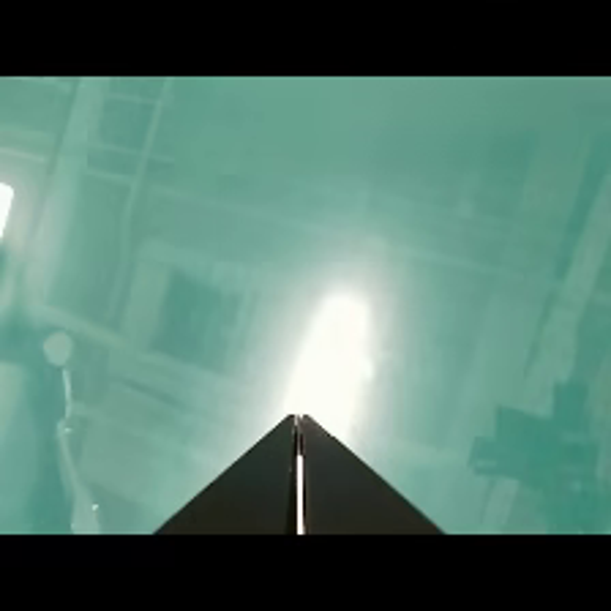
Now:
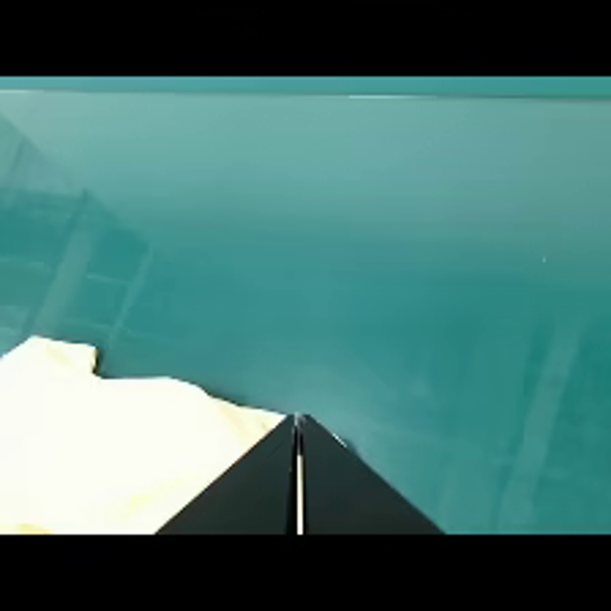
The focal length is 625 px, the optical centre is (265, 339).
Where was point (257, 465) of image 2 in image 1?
on the gripper
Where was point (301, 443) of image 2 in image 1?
on the gripper
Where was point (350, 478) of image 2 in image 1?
on the gripper
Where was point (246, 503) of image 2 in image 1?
on the gripper
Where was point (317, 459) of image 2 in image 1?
on the gripper
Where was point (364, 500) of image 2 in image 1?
on the gripper
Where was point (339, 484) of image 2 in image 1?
on the gripper
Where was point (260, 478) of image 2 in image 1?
on the gripper
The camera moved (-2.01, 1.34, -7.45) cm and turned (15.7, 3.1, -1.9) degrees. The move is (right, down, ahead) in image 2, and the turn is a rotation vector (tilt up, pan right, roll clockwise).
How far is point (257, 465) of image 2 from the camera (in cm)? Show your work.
Same point in image 1: it moves with the camera, so can't triangulate
Estimated depth ~ 13.3 cm
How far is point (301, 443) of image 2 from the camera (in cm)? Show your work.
Same point in image 1: it moves with the camera, so can't triangulate
Estimated depth ~ 14.9 cm
